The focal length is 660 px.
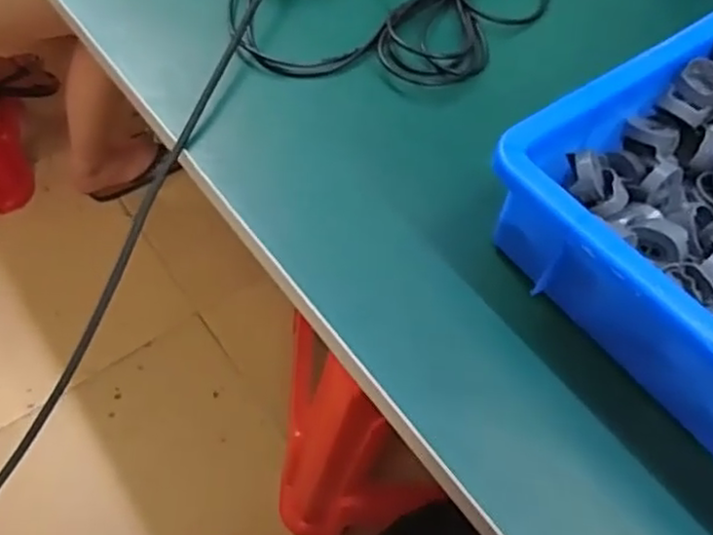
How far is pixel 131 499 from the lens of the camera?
955 millimetres

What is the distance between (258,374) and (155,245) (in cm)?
28.6

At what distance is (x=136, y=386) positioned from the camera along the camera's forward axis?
1036 mm

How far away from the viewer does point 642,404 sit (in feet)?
1.118

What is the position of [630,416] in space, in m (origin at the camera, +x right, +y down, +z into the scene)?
(0.125, 0.068, 0.338)

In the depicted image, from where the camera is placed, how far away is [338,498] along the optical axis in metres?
0.857

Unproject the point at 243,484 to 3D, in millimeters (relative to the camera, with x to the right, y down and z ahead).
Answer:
(-179, 320, 994)

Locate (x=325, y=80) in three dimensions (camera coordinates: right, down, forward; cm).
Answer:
(-2.4, -13.0, 44.2)

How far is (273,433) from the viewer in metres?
1.028

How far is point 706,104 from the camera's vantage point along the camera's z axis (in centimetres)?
36.8

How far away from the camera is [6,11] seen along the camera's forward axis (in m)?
1.184

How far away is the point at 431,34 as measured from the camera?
468mm

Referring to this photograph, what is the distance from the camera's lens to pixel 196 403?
1.039m

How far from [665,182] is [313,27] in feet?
0.823
